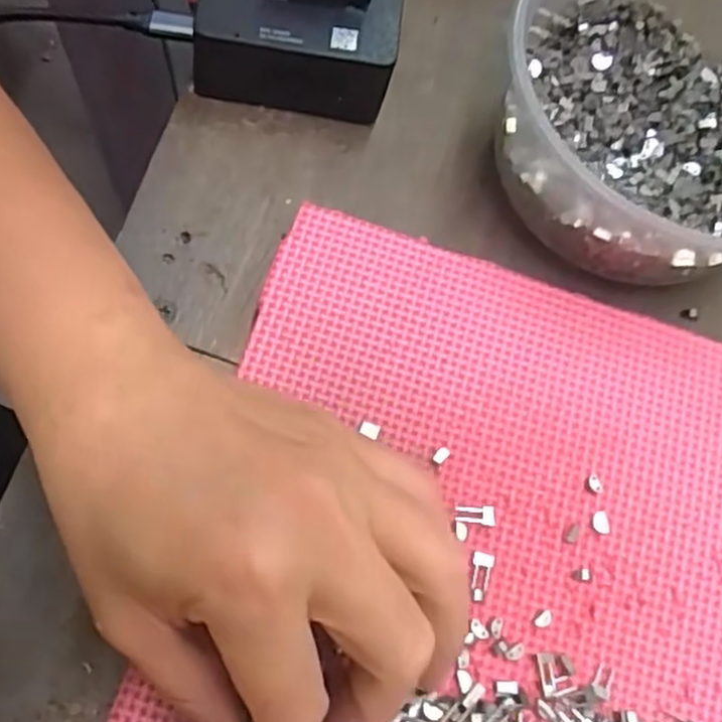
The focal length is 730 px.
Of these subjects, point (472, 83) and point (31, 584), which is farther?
point (472, 83)

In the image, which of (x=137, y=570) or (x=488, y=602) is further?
(x=488, y=602)

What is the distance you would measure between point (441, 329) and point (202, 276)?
0.091m

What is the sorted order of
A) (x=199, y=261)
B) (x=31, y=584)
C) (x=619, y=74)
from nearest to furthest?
(x=31, y=584)
(x=199, y=261)
(x=619, y=74)

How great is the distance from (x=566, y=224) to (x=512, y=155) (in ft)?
0.114

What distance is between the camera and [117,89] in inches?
23.57

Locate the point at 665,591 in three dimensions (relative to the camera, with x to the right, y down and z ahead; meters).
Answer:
(0.097, 0.077, 0.257)

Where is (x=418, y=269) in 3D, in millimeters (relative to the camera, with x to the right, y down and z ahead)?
(18, -33, 279)

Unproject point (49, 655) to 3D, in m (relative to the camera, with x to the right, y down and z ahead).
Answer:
(-0.101, 0.095, 0.219)

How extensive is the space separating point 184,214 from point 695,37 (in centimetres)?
21.4

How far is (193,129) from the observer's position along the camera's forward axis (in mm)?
301

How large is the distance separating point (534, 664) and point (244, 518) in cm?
12.3

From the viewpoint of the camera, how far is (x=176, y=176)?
290mm

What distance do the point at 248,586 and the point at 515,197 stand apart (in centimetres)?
19.4

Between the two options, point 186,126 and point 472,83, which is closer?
point 186,126

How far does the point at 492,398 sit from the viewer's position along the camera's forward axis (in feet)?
0.877

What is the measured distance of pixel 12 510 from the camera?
0.229 meters

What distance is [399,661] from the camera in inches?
7.03

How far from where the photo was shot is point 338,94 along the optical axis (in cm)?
30.0

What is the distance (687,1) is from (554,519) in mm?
210

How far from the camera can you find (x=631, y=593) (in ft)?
0.835

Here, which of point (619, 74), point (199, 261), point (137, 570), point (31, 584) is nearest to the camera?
point (137, 570)

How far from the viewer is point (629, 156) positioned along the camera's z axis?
0.327m
